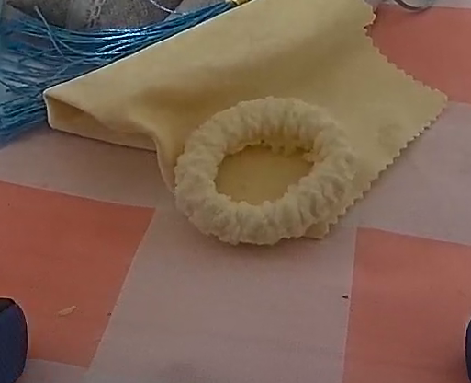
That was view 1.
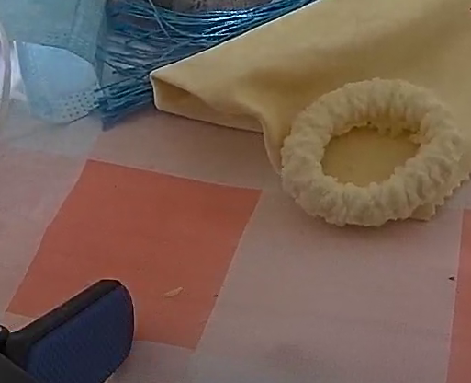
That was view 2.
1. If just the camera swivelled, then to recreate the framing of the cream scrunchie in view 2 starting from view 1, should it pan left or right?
left
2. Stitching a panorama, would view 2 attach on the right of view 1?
no
